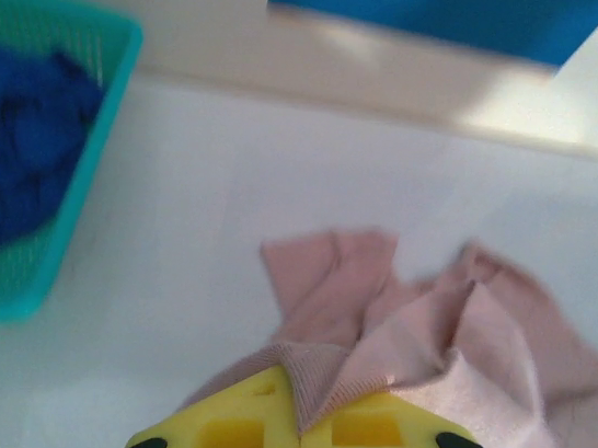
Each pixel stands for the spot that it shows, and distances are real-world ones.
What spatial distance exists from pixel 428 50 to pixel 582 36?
19.8 cm

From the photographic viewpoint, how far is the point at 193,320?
15.95 inches

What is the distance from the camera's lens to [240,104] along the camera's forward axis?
581mm

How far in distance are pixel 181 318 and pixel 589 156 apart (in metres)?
0.728

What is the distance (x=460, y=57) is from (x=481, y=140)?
0.510 ft

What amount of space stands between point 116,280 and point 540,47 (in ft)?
1.945

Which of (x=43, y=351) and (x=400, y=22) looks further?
(x=400, y=22)

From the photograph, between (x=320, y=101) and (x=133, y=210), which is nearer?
(x=133, y=210)

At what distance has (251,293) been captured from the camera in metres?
0.436

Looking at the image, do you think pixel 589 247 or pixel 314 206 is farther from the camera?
pixel 589 247

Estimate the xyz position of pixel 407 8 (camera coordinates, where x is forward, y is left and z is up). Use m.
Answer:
(0.516, -0.130, 0.258)

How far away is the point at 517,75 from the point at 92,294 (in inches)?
23.89

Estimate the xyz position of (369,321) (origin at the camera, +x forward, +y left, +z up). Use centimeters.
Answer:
(43.2, -7.1, -9.8)

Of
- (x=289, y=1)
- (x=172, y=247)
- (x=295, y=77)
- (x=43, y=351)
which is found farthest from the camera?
(x=295, y=77)

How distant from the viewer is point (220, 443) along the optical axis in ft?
0.228

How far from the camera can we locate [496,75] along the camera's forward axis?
23.79 inches

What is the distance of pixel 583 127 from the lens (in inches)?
27.51

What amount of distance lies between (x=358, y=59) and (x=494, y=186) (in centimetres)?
26.8

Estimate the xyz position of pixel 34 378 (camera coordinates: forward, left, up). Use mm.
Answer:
(344, 215, -126)

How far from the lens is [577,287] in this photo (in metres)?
0.561

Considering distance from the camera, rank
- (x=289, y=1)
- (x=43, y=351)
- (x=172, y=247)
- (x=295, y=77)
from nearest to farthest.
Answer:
1. (x=43, y=351)
2. (x=172, y=247)
3. (x=289, y=1)
4. (x=295, y=77)

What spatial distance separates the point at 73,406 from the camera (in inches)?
13.40

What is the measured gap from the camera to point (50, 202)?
1.349 feet
